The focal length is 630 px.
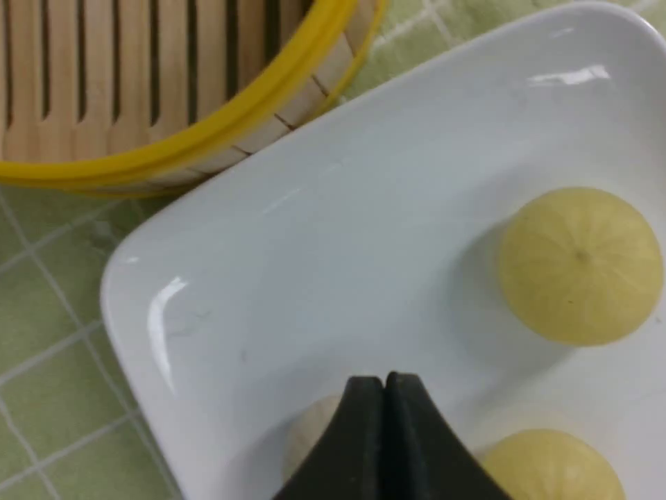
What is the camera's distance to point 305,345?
10.38 inches

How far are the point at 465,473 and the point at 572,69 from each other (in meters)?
0.203

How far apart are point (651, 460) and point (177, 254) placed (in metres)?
0.210

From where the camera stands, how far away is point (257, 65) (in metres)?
0.253

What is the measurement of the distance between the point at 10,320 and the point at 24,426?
4.8 cm

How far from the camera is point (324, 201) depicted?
0.854ft

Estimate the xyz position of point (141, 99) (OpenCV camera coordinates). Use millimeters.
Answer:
(-78, -61, 260)

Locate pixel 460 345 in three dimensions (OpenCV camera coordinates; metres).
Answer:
(0.053, 0.040, 0.258)

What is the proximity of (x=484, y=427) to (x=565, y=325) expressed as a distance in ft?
0.200

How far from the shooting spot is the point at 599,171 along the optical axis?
250 millimetres

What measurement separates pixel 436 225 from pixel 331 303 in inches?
2.14

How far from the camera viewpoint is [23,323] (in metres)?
0.282

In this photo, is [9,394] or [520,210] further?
[9,394]

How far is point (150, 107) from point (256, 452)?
0.489 ft

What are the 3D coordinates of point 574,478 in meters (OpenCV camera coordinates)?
(0.085, 0.080, 0.218)

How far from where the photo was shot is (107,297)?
0.256 m

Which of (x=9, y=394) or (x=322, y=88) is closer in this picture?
(x=322, y=88)

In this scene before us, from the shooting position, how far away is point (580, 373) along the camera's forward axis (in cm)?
25.3

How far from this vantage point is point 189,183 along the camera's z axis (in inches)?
10.08

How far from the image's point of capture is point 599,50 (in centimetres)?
23.5
